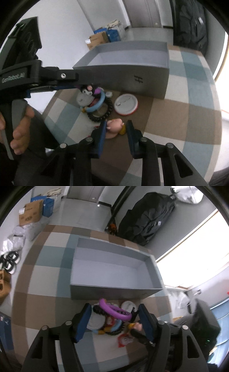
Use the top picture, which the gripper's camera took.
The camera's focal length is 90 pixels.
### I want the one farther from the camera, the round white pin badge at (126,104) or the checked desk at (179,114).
round white pin badge

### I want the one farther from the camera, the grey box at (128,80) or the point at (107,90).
point at (107,90)

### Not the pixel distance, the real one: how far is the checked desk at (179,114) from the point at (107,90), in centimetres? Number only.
14.2

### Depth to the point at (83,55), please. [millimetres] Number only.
1049

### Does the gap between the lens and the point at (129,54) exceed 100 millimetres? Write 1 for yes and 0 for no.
1

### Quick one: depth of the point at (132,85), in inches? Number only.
5.5

